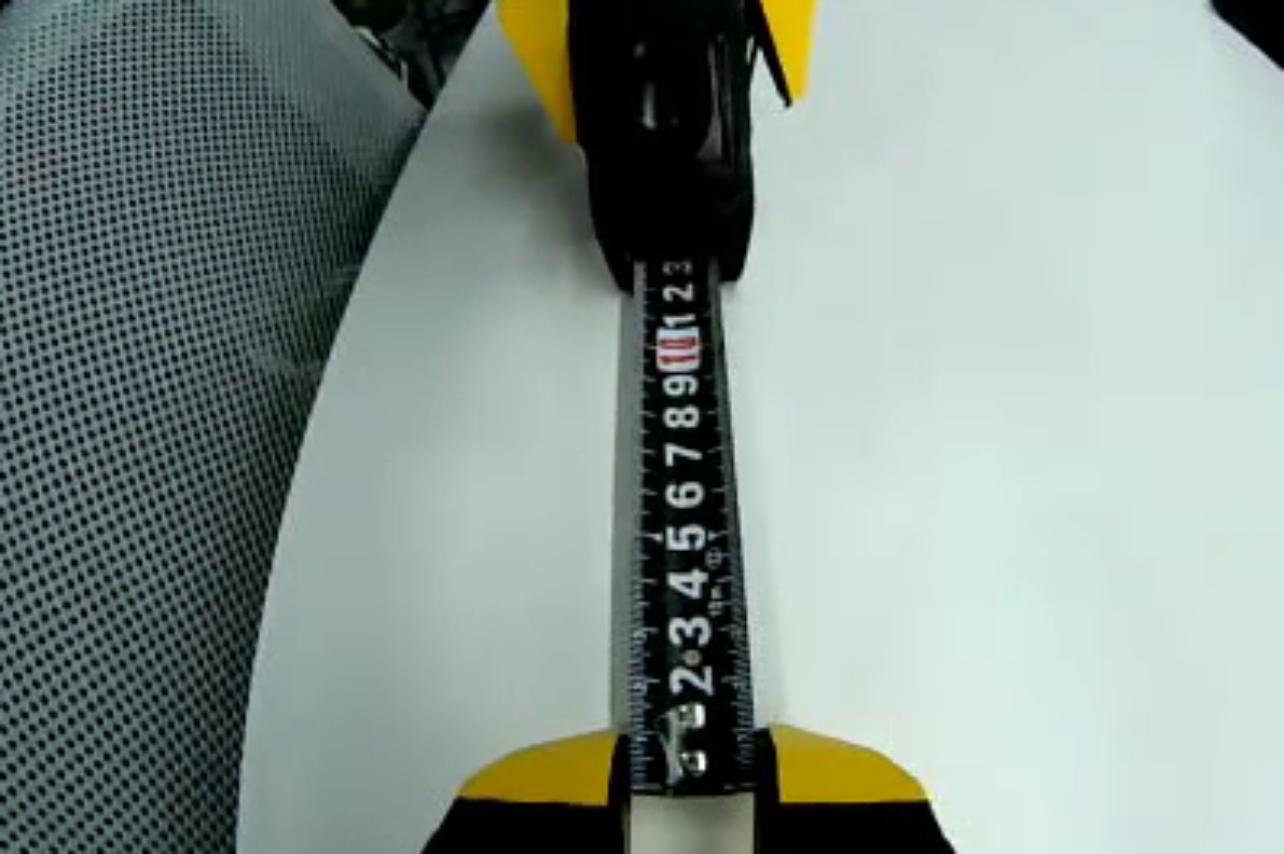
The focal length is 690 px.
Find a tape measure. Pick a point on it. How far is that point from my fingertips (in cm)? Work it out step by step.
Where the fingertips would meet: pixel (710, 707), depth ≈ 12.5 cm
Tape measure: pixel (690, 616), depth ≈ 12.6 cm
Forward = object depth − fingertip depth = 12.6 − 12.5 = 0.1 cm
Right of the fingertips ≈ -0.4 cm
Down from the fingertips ≈ -1.9 cm
Total distance = √(forward² + right² + down²) = √(0.1² + (-0.4)² + (-1.9)²) = 1.9 cm
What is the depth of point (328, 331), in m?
0.227
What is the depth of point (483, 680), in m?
0.131
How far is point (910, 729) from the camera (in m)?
0.122
